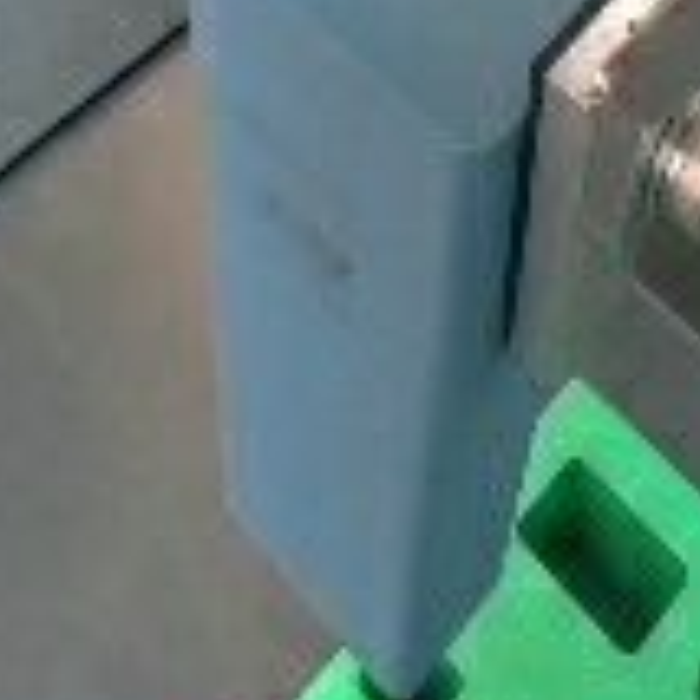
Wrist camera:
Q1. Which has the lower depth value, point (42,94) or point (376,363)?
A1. point (376,363)

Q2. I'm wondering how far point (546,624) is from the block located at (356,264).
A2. 23.0 centimetres

